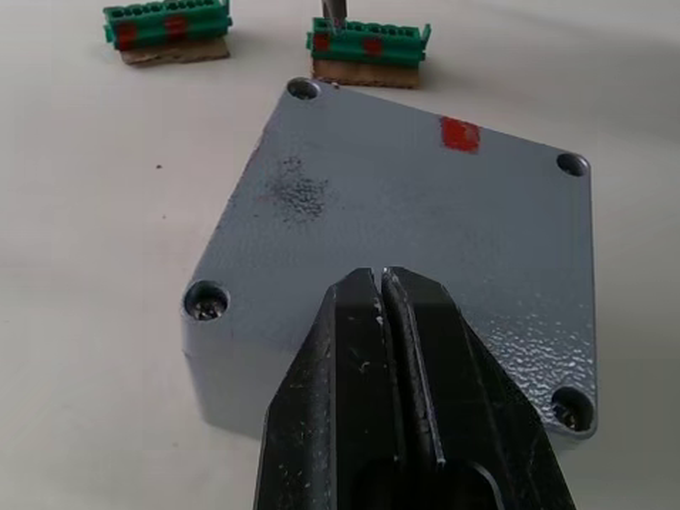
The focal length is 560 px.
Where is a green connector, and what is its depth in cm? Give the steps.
Pixel: (145, 24)
Endpoints: (104, 31), (228, 12)
Apparent size = sqrt((228 - 104)^2 + (31 - 12)^2) = 125 px
Actual size: about 4.8 cm
Distance = focal length * actual size / apparent size = 560 * 4.8 / 125 = 21.5 cm
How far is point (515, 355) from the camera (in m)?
0.100
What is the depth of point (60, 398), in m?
0.144
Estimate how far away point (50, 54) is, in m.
0.219
